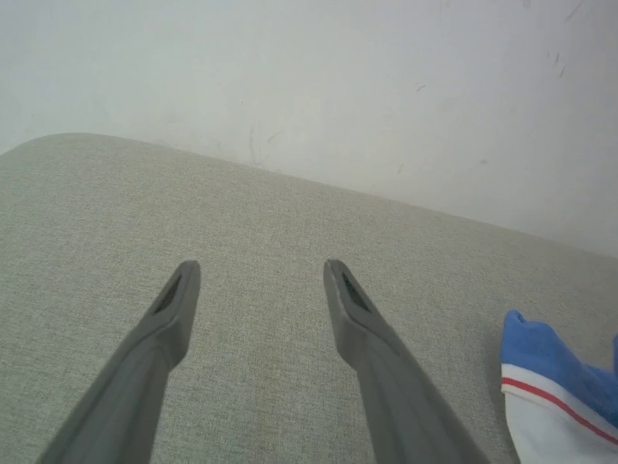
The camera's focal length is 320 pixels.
Operator: What's the front-to-back distance from the spot at column 280, row 432 to the spot at column 79, row 82, relative to the camera? (in centimetres)
Robot: 30.8 cm.
Operator: Need depth of the spot at column 588, row 326 from the camera. (in centimetres)
Robot: 32.6 cm.
Operator: How far is the spot at column 592, row 317 from me, looking through this camera? (in centimetres)
Robot: 34.1 cm.
Operator: What depth does the camera see the spot at column 601, row 130 at? (in centimetres)
Robot: 51.5 cm.
Operator: Which is closer to the camera if you compare the spot at column 65, row 218 and the spot at column 427, row 95?
Robot: The spot at column 65, row 218.
